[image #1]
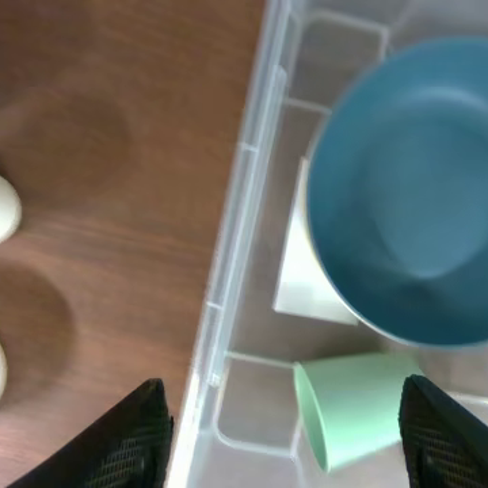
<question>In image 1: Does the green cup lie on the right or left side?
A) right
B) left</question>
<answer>A</answer>
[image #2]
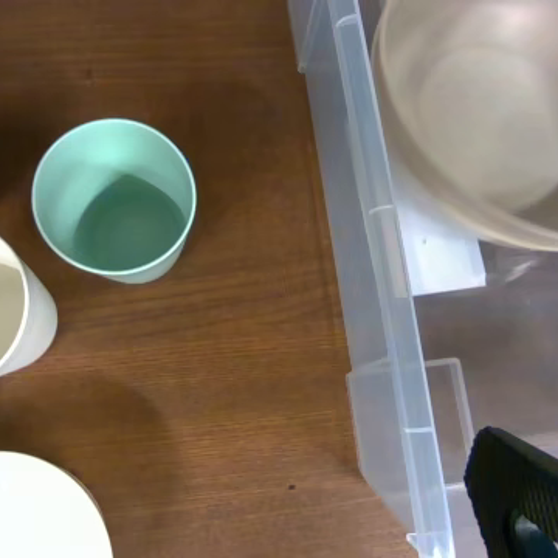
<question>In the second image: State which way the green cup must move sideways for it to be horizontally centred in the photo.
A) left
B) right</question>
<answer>B</answer>
